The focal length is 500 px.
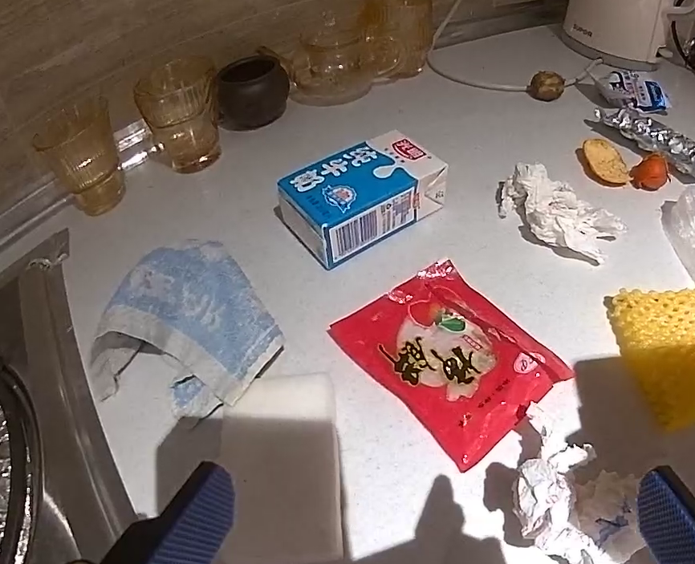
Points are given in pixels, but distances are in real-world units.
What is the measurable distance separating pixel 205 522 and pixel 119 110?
1.520 feet

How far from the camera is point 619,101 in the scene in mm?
466

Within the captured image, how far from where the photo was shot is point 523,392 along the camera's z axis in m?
0.26

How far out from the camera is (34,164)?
426 millimetres

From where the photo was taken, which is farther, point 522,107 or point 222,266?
point 522,107

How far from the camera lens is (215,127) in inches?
17.78

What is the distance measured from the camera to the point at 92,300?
1.229 ft

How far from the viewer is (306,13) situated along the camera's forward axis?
1.584 feet

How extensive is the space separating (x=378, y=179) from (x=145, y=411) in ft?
0.75

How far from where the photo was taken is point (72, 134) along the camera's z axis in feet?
1.31

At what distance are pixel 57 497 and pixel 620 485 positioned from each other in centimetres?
33.7

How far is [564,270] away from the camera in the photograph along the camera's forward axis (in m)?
0.34

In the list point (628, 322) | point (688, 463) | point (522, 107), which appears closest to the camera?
point (688, 463)

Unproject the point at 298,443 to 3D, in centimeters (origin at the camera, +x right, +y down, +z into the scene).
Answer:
(-2.9, 9.0, 26.7)

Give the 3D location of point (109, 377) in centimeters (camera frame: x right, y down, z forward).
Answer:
(-16.3, 5.9, 30.2)

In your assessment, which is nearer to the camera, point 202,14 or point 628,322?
point 628,322

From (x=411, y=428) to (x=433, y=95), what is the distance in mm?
372

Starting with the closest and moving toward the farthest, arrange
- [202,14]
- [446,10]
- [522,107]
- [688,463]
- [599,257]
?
[688,463] < [599,257] < [202,14] < [522,107] < [446,10]

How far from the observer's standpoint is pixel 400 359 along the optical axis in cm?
29.0

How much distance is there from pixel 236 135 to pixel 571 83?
38.1 centimetres

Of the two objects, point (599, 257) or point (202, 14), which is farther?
point (202, 14)

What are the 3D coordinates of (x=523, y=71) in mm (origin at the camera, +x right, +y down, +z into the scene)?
(200, -261, 530)

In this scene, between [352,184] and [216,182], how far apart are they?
159mm
